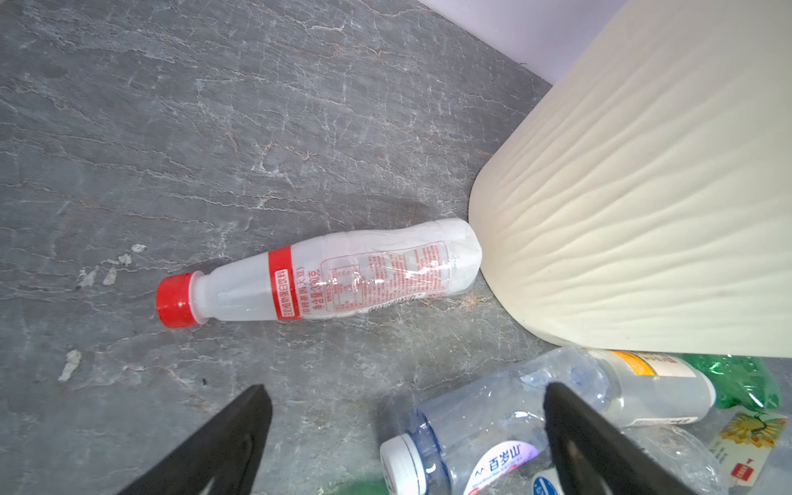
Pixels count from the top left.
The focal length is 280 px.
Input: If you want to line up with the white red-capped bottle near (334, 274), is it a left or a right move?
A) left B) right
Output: A
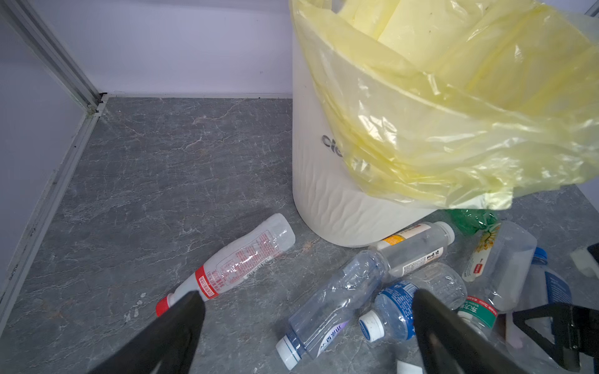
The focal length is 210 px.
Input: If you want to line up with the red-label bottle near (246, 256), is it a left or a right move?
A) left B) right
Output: A
